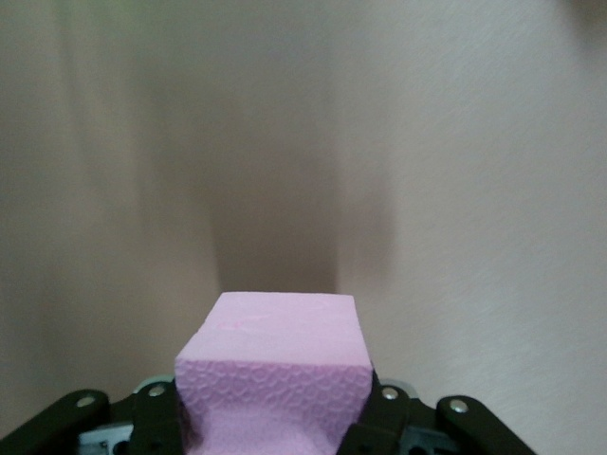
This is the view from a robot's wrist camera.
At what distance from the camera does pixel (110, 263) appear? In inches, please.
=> I'd estimate 9.1in.
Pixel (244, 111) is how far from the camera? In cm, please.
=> I'd estimate 20.5cm.
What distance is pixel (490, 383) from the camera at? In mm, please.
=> Maybe 190mm.
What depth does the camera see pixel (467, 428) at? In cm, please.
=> It's roughly 9.7cm from the lens.
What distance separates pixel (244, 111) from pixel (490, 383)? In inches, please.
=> I'd say 7.8in.
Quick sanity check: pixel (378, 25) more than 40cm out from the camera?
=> No
